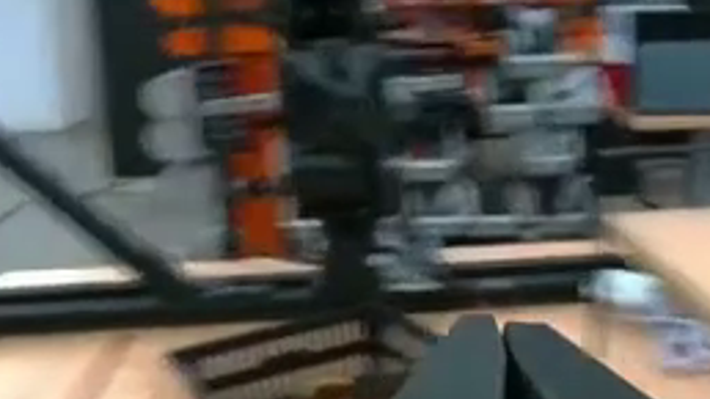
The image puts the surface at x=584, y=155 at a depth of 2.26 metres.
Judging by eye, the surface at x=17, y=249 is 3.53 metres from the camera.
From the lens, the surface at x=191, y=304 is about 0.74 metres away.
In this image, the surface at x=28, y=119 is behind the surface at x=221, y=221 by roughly 1.43 metres.
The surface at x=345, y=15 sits 0.61 metres from the camera.
